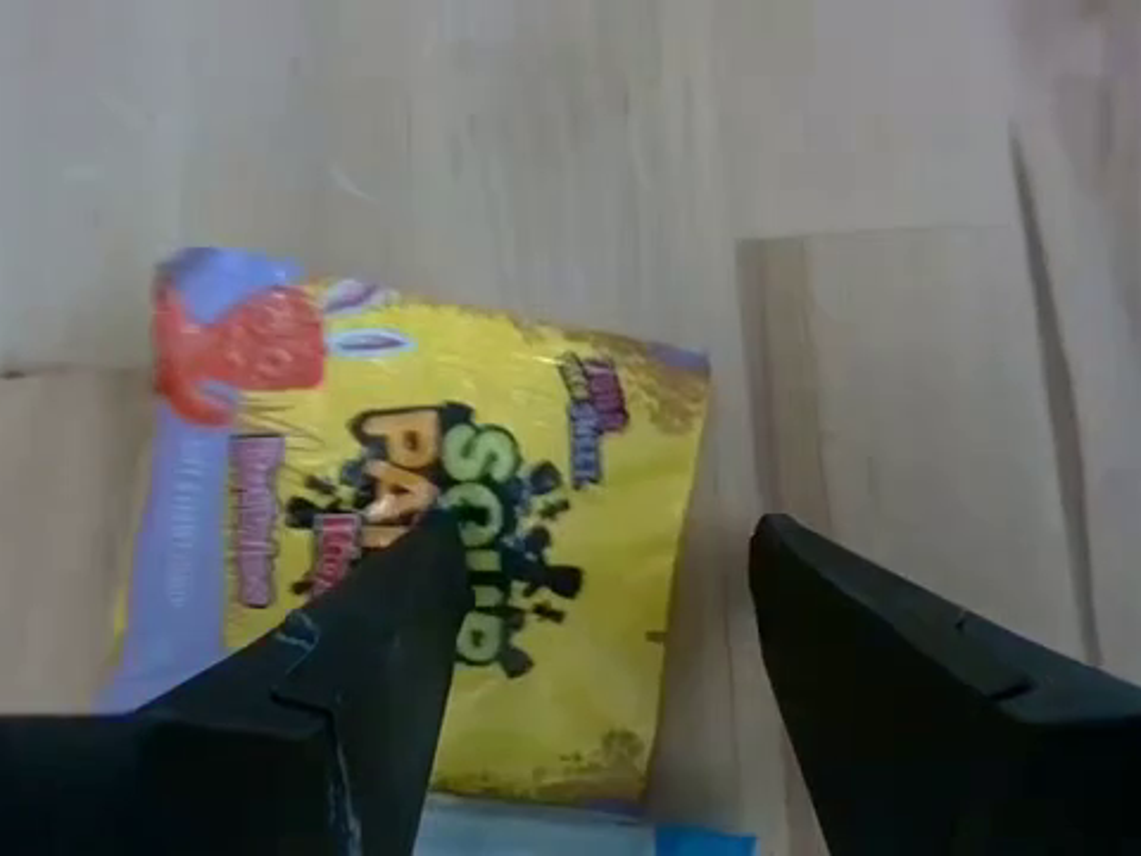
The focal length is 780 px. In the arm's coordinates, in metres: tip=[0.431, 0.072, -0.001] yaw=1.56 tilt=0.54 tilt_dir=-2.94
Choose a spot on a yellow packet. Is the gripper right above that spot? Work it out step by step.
Yellow packet: at (585, 621)
Going straight down, the gripper lands at: (622, 554)
Error right in the image ≈ -0.005 m
Error up in the image ≈ -0.009 m
Image right, in the arm's axes = (cos(yaw), sin(yaw)) = (cos(1.56), sin(1.56)) = (0.011, 1.000)
Image up, in the arm's axes = (-sin(yaw), cos(yaw)) = (-1.000, 0.011)
Move = error right × image right + error up × image up = -0.005 × (0.011, 1.000) + (-0.009) × (-1.000, 0.011) = (0.009, -0.005) m
New position = tip + move = (0.431, 0.072) + (0.009, -0.005) = (0.440, 0.067) m
Length of the move = √(0.009² + (-0.005)²) = 0.010 m
Lined up (within 0.02 m)? 0.010 < 0.02, so yes
